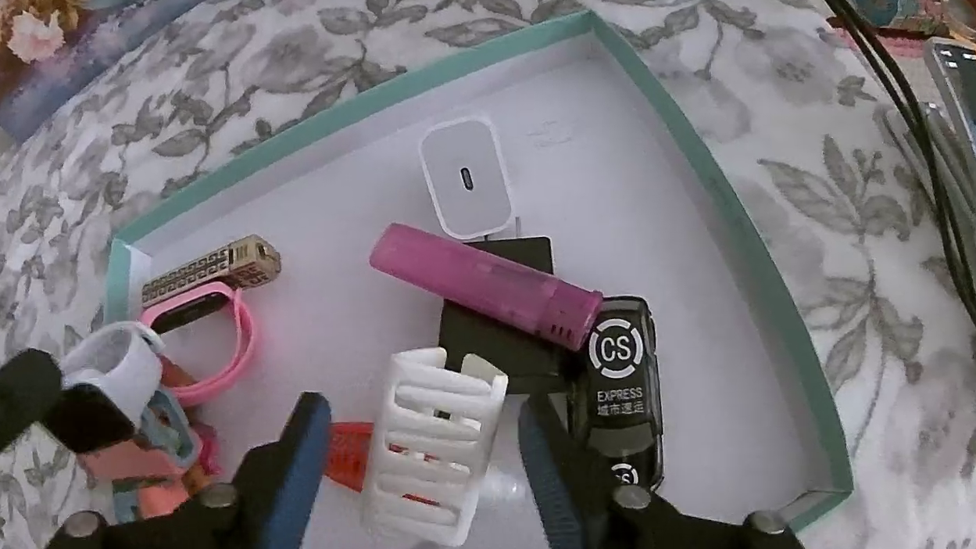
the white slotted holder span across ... 30 mm.
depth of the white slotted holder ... 119 mm.
